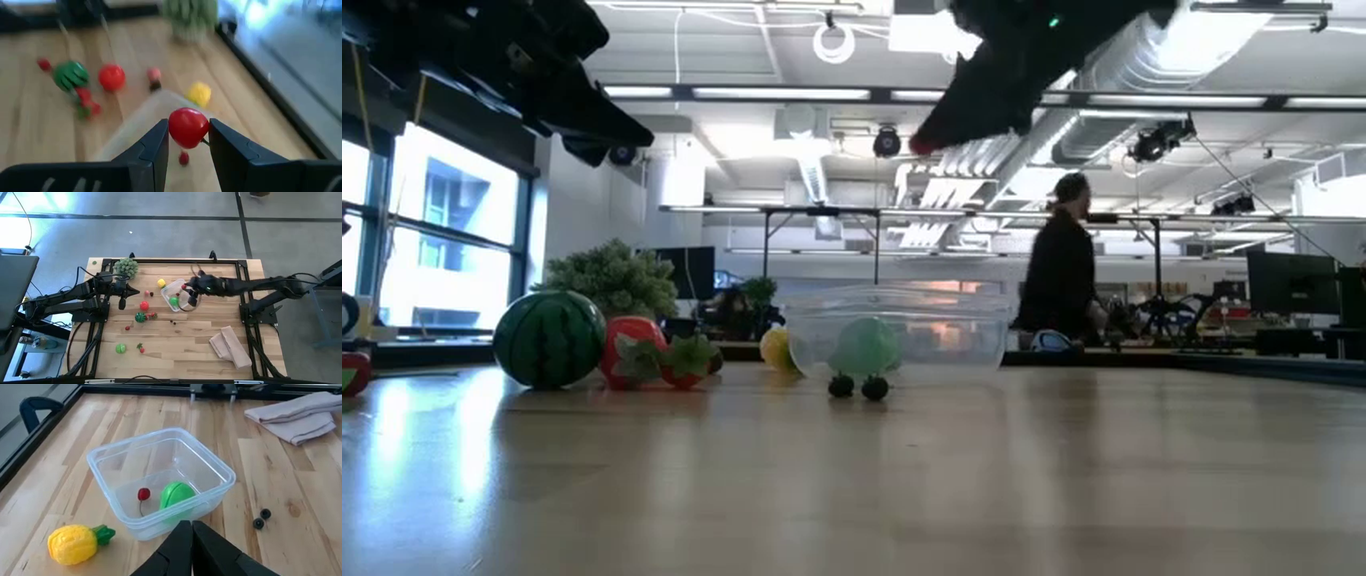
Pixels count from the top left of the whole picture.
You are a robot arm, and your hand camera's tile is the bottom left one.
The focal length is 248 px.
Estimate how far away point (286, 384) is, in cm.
69.9
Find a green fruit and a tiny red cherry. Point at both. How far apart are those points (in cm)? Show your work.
Green fruit: at (177, 493), depth ≈ 34.0 cm
Tiny red cherry: at (143, 493), depth ≈ 38.5 cm
Difference in the image plane ≈ 5.2 cm
Depth difference = 38.5 - 34.0 = 4.5 cm
Total distance = √(difference in the image plane² + depth difference²) = √(5.2² + 4.5²) = 6.9 cm
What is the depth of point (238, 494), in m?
0.402
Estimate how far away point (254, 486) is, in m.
0.416
